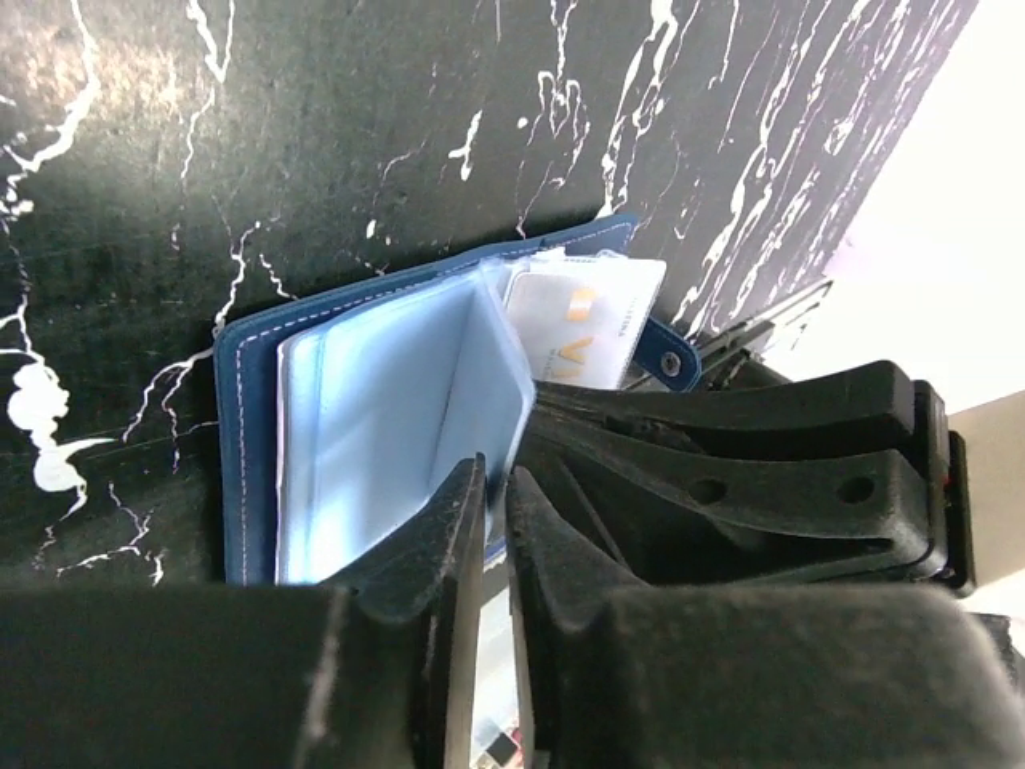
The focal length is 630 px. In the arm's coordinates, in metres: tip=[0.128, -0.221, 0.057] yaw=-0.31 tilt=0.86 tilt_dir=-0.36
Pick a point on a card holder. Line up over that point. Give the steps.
Card holder: pixel (247, 345)
Going straight down, the gripper lands at: (392, 391)
Offset right in the image ≈ -0.028 m
Offset up in the image ≈ 0.037 m
Image right, in the arm's axes = (cos(yaw), sin(yaw)) = (cos(-0.31), sin(-0.31)) = (0.952, -0.305)
Image up, in the arm's axes = (-sin(yaw), cos(yaw)) = (0.305, 0.952)
Move = offset right × image right + offset up × image up = -0.028 × (0.952, -0.305) + 0.037 × (0.305, 0.952) = (-0.015, 0.044) m
Goal = tip + move = (0.128, -0.221) + (-0.015, 0.044) = (0.113, -0.177) m
Distance to move = √((-0.015)² + 0.044²) = 0.046 m
Lined up before moving (within 0.02 m)? 0.046 ≥ 0.02, so no
